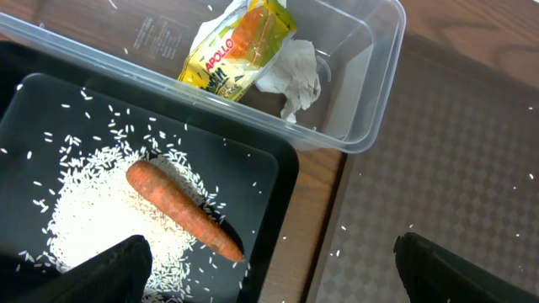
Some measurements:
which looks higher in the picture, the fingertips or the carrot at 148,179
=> The carrot at 148,179 is higher in the picture.
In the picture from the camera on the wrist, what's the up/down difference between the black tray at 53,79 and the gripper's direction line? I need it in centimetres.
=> Nudge it 2.3 centimetres up.
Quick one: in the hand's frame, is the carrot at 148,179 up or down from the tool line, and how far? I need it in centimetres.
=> Move 4.8 centimetres down.
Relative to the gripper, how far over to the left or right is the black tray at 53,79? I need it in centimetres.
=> 19.9 centimetres to the left, approximately.
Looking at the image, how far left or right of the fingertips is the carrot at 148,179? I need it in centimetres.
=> About 10.1 centimetres to the left.
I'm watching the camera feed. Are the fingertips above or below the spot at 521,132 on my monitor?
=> The fingertips appear below the spot at 521,132 in the image.
